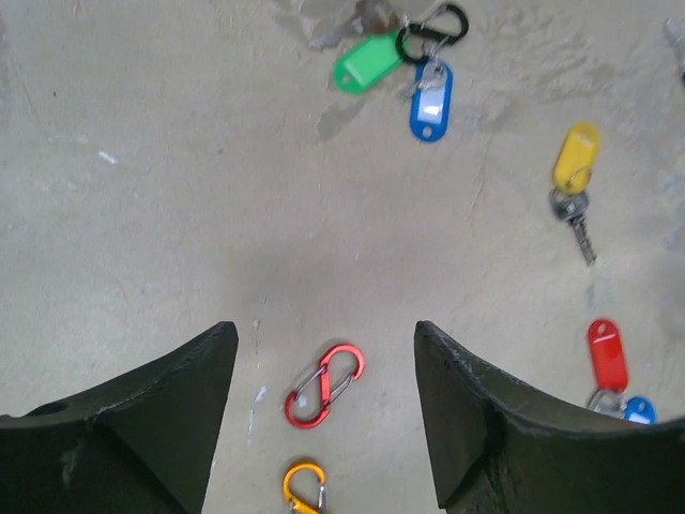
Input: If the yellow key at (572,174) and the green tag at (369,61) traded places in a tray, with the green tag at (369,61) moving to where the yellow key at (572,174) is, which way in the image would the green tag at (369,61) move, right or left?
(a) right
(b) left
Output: a
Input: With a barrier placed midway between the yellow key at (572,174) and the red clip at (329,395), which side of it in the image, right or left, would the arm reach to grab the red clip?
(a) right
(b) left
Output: b
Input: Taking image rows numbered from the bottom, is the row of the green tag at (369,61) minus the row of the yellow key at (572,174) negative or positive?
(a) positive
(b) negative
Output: a
